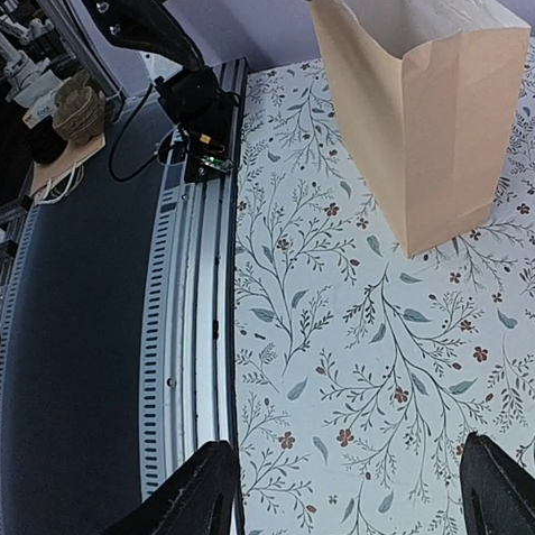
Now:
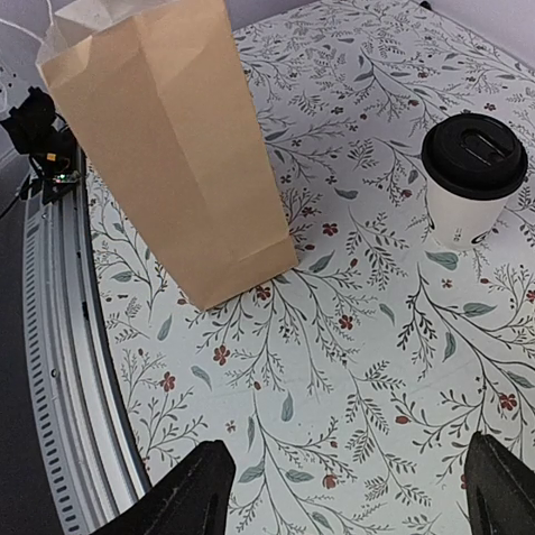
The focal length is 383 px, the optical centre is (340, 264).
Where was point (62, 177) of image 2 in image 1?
[212, 160]
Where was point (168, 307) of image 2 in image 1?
[305, 371]
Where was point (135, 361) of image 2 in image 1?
[258, 408]
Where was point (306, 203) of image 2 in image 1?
[467, 315]
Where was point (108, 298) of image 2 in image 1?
[243, 331]
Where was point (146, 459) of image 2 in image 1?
[246, 495]
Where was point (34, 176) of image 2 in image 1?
[177, 137]
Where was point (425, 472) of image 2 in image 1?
out of view
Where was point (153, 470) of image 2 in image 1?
[249, 506]
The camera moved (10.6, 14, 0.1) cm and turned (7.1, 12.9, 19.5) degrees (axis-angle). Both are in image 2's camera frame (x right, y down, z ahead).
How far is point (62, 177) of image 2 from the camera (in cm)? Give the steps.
Match in image 1: (212, 160)
Lens distortion: too large to triangulate
Depth ≈ 49.5 cm
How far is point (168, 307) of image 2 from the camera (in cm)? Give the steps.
Match in image 1: (305, 371)
Lens distortion: too large to triangulate
Depth ≈ 37.6 cm
